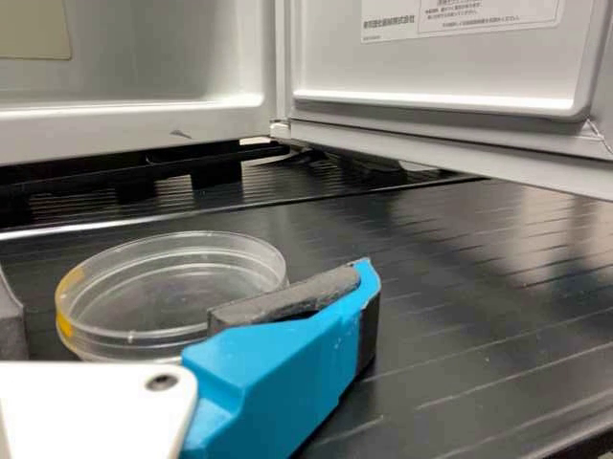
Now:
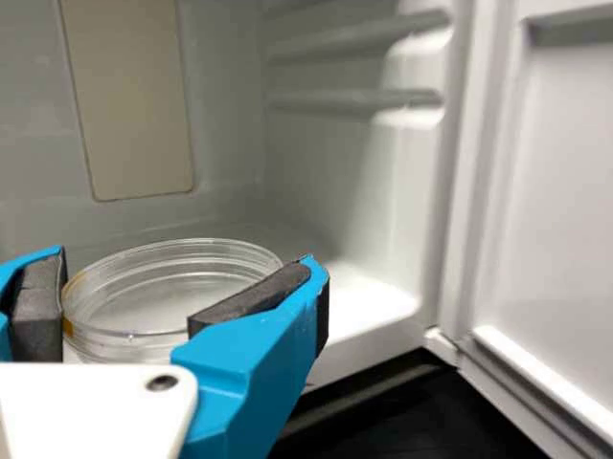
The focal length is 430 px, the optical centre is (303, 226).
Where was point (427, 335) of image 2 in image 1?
[271, 126]
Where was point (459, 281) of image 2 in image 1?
[284, 71]
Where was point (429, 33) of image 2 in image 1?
out of view
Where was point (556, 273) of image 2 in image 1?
[329, 30]
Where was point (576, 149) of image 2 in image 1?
out of view
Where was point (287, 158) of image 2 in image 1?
[157, 28]
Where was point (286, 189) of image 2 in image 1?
[159, 58]
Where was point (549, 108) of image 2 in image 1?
out of view
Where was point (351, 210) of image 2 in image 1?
[211, 50]
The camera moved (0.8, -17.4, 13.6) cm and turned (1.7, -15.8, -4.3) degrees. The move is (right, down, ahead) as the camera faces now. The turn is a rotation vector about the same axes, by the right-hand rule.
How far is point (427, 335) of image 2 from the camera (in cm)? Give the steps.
In image 1: (271, 126)
Lens distortion: small
With the camera's turn undone = (271, 126) rotated by (-1.7, 15.8, 4.3) degrees = (398, 140)
Parallax in y = 140 - 335 = -195 px
Pixels from centre = 140 - 226 = -86 px
Depth = (focal length · move down - pixels from centre · move ahead) / parallax = (430 · (-17.4) - (-86) · 13.6) / (-195) = (-7482 - (-1169.6)) / (-195) = -6312.4 / (-195) = 32.4 cm
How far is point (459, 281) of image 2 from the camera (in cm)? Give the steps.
In image 1: (284, 71)
Lens distortion: small
With the camera's turn undone = (284, 71) rotated by (-1.7, 15.8, 4.3) degrees = (416, 84)
Parallax in y = 84 - 281 = -197 px
Pixels from centre = 84 - 226 = -142 px
Depth = (focal length · move down - pixels from centre · move ahead) / parallax = (430 · (-17.4) - (-142) · 13.6) / (-197) = (-7482 - (-1931.2)) / (-197) = -5550.8 / (-197) = 28.2 cm
